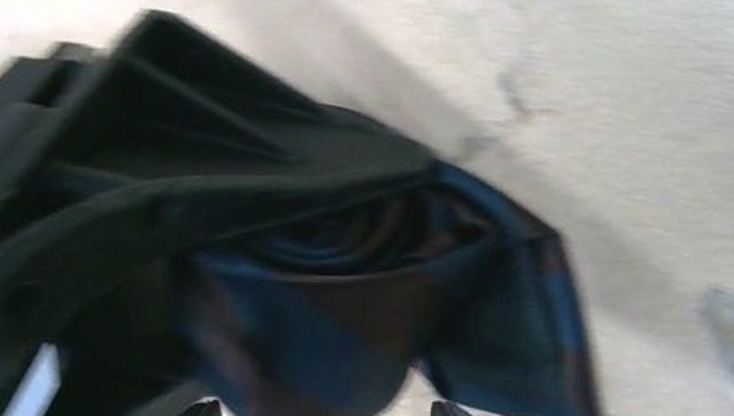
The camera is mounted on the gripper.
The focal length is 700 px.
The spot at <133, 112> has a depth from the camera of 6.3 in.
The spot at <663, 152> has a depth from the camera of 5.8 in.
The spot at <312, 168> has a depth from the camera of 6.4 in.
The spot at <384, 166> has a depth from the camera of 6.7 in.
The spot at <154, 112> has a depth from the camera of 6.4 in.
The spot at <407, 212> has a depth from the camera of 6.9 in.
